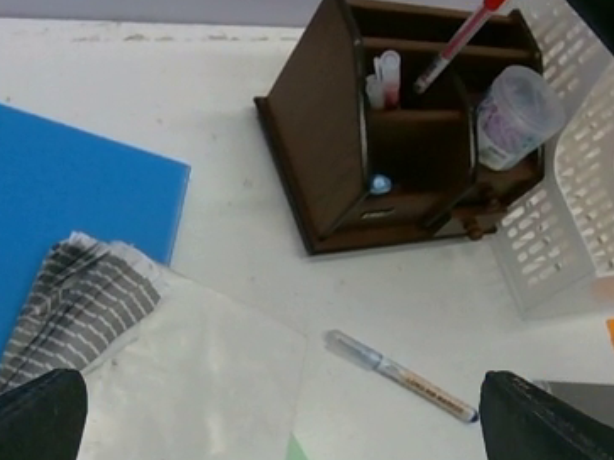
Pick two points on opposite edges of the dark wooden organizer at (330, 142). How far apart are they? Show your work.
Physical size ≈ 17.7 cm
Edges: (397, 4), (400, 243)
Size in pixels = sqrt((400 - 397)^2 + (243 - 4)^2) = 239 px
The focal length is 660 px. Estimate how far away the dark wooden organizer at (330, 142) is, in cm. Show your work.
Distance from the camera = focal length * physical size / size in pixels = 660 * 17.7 / 239 = 48.9 cm
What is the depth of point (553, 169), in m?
0.537
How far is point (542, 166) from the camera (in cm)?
53.0
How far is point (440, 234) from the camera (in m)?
0.553
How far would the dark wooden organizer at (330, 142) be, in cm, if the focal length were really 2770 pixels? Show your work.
Distance from the camera = focal length * physical size / size in pixels = 2770 * 17.7 / 239 = 205.1 cm
